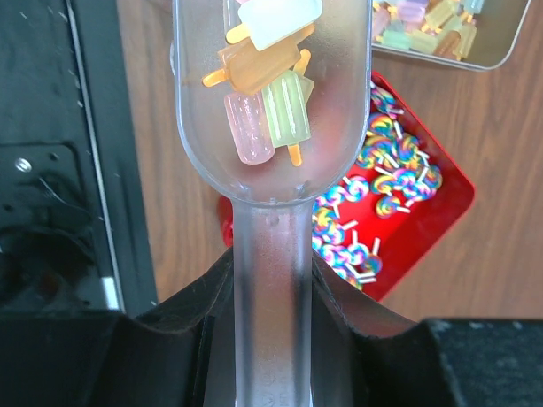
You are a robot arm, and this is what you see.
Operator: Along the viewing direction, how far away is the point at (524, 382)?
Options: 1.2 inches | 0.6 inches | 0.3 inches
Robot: 1.2 inches
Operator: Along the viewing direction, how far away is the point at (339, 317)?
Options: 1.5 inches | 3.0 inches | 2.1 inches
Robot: 3.0 inches
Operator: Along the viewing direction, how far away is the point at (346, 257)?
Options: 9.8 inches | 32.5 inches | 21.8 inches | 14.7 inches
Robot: 14.7 inches
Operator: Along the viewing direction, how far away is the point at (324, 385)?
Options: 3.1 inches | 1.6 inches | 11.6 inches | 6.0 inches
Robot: 3.1 inches
